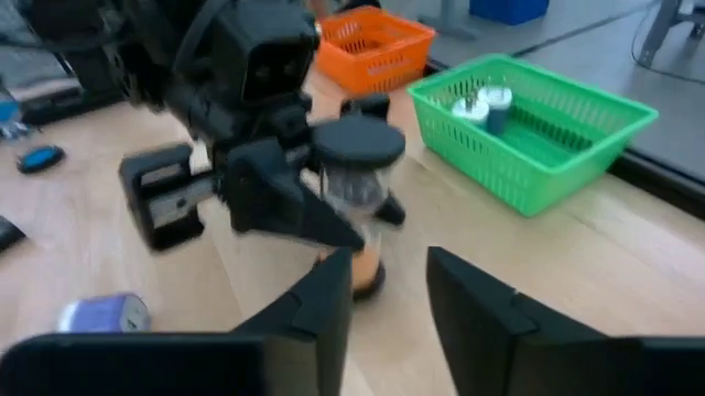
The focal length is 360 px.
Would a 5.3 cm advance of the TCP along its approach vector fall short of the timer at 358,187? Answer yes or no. yes
